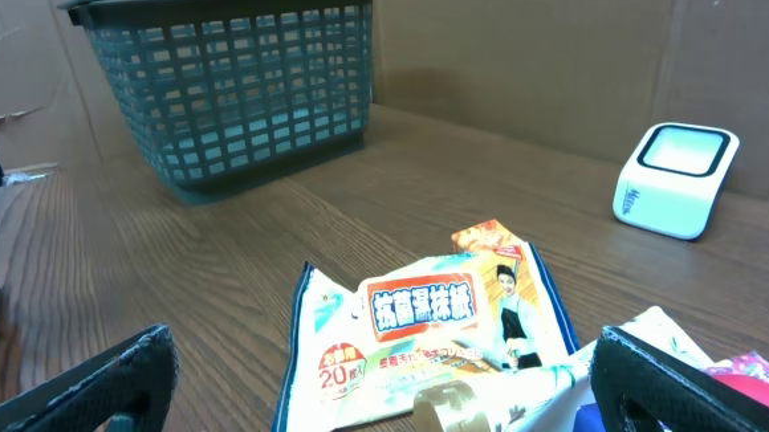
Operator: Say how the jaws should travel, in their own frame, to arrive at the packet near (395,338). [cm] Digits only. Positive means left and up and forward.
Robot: (-0.9, -15.0, 16.2)
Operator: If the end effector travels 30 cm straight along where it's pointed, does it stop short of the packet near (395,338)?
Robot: no
